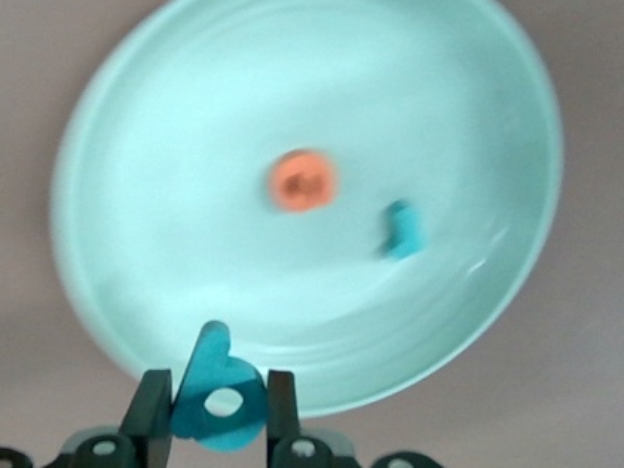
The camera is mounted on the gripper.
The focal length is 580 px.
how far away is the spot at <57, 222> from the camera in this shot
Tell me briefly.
In this image, the depth of the spot at <57, 222> is roughly 22.8 cm.
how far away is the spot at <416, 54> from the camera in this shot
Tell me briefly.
In this image, the depth of the spot at <416, 54> is roughly 22.6 cm.
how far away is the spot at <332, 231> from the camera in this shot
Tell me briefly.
In this image, the depth of the spot at <332, 231> is roughly 25.6 cm.
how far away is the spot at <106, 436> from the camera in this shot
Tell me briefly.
In this image, the depth of the spot at <106, 436> is roughly 12.1 cm.
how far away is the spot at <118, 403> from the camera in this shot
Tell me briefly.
In this image, the depth of the spot at <118, 403> is roughly 27.8 cm.
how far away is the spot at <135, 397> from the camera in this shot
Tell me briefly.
In this image, the depth of the spot at <135, 397> is roughly 14.1 cm.
